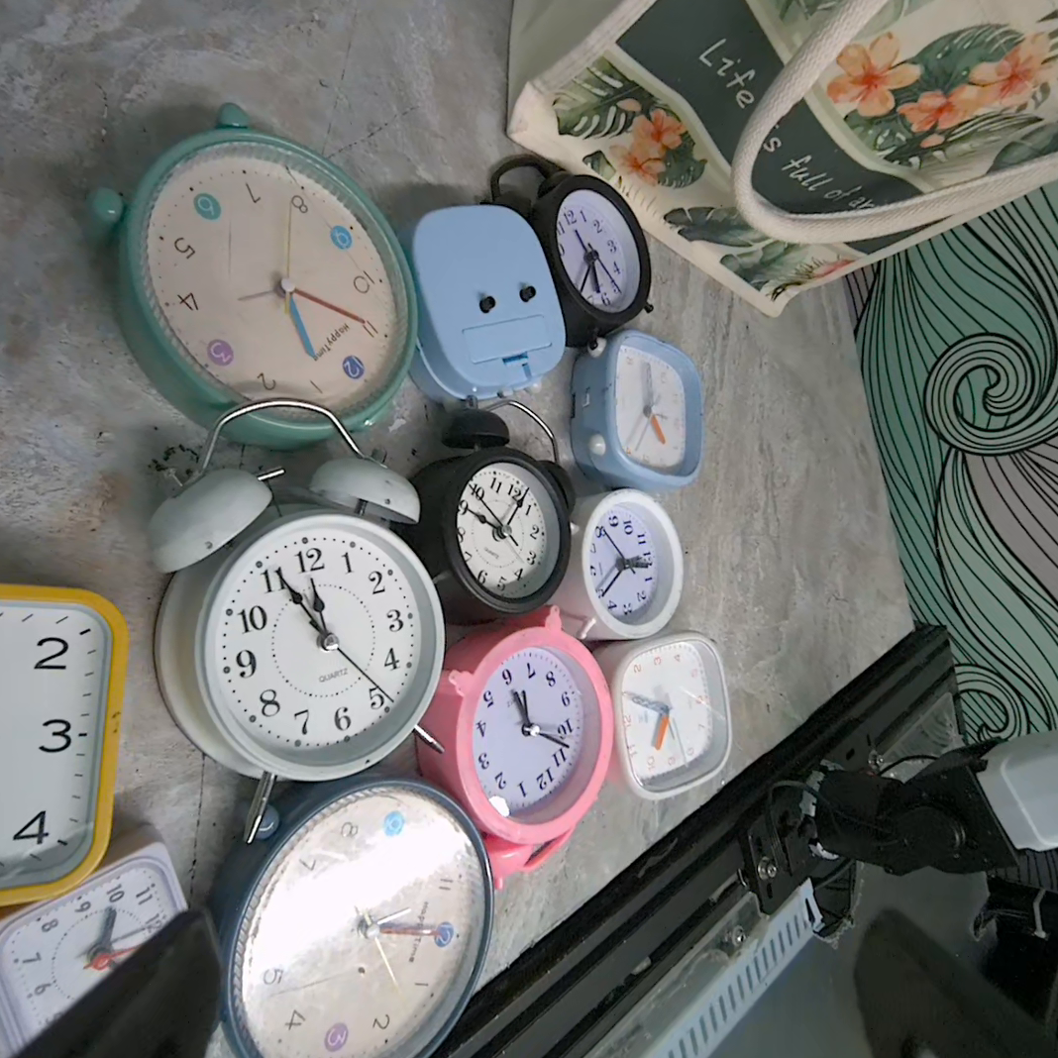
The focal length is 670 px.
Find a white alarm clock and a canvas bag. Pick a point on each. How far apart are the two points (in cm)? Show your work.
White alarm clock: at (620, 592), depth ≈ 41.2 cm
Canvas bag: at (858, 130), depth ≈ 40.9 cm
Offset across the image ≈ 30.4 cm
Depth offset = 41.2 − 40.9 = 0.3 cm
Total distance = √(offset across the image² + depth offset²) = √(30.4² + 0.3²) = 30.4 cm
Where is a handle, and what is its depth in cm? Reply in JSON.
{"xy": [963, 200], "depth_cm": 45.2}
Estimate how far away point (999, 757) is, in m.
0.421
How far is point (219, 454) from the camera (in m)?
0.302
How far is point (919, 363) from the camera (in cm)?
70.8
